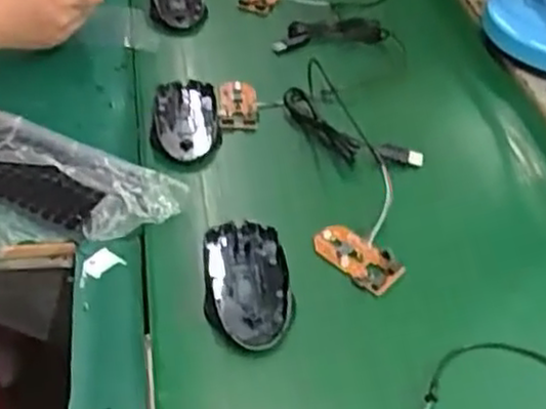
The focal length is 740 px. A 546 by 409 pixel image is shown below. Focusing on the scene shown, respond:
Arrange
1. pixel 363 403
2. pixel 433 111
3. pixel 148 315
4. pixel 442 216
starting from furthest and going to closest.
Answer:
pixel 433 111 > pixel 442 216 > pixel 363 403 > pixel 148 315

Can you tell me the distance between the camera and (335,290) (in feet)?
2.196

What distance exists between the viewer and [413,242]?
68.5 cm

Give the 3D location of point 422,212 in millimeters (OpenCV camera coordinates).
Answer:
(136, 6, 706)

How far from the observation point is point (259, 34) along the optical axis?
83.2cm

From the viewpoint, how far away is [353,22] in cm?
83.0

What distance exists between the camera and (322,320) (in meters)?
0.668

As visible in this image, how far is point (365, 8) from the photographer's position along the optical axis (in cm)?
88.7

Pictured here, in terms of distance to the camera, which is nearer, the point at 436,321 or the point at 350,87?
the point at 436,321

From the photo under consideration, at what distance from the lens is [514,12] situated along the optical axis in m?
0.826

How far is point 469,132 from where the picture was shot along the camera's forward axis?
0.795m

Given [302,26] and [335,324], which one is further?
[302,26]

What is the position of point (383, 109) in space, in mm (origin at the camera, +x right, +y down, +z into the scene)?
(112, -98, 767)

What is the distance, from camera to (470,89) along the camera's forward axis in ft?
2.768

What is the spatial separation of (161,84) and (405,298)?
1.017 ft

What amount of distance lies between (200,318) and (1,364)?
2.534ft

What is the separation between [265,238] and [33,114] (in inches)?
10.43

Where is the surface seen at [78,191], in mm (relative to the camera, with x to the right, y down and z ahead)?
(-165, -11, 616)

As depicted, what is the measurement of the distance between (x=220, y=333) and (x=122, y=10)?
0.465 metres

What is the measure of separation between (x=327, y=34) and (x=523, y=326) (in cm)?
36.3

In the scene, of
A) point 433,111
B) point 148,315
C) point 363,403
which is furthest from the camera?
point 433,111

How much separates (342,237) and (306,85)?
0.209 m

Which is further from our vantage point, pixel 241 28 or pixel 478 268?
pixel 241 28
